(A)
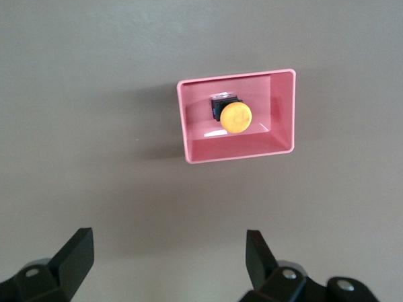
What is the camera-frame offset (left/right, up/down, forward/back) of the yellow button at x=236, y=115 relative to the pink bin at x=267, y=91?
left: 5.9 centimetres; down: 4.2 centimetres; back: 7.2 centimetres
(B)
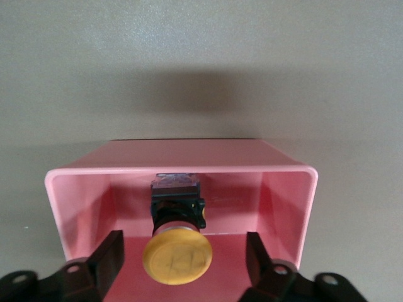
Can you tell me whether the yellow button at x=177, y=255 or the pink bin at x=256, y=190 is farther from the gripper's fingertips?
the pink bin
